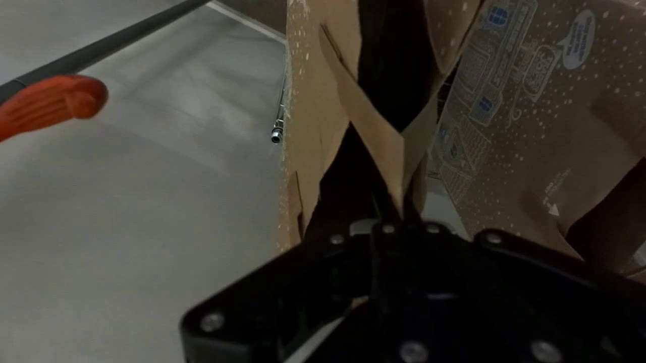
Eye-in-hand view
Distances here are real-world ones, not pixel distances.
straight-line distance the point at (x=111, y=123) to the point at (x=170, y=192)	205 millimetres
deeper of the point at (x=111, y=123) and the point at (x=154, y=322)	the point at (x=111, y=123)
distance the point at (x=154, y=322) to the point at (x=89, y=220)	195 millimetres
